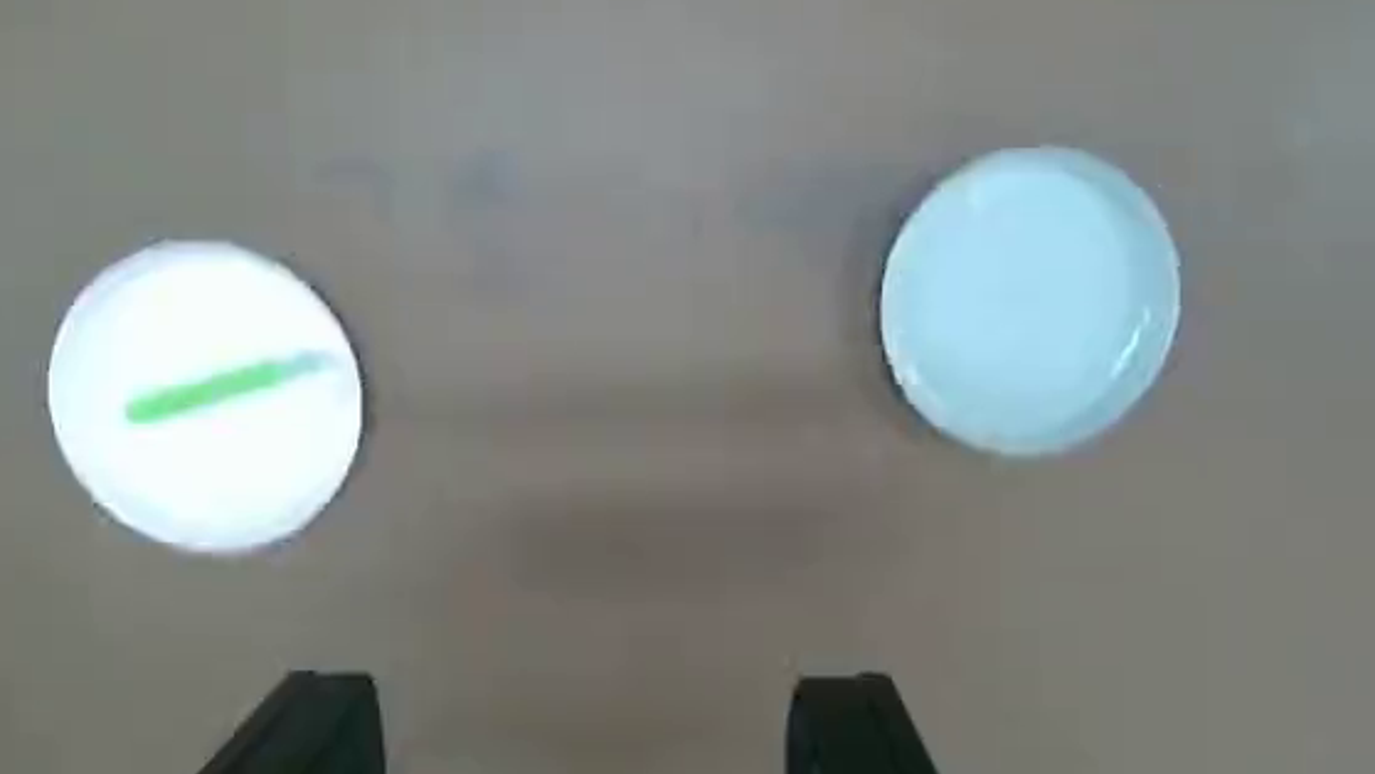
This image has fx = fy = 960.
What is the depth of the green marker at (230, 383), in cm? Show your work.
Physical span ≈ 12.7 cm
Opposite edges: (126, 415), (327, 355)
Span in pixels = √((327 - 126)² + (415 - 355)²) = 210 px
Distance from the camera = focal length × physical span / span in pixels = 960 × 12.7 / 210 = 58.1 cm
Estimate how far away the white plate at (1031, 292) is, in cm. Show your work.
Physical span ≈ 18.7 cm
Opposite edges: (1030, 149), (1030, 454)
Span in pixels = 454 - 149 = 305 px
Distance from the camera = focal length × physical span / span in pixels = 960 × 18.7 / 305 = 58.9 cm
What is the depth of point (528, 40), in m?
0.555
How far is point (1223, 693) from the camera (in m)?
0.635
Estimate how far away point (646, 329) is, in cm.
58.4
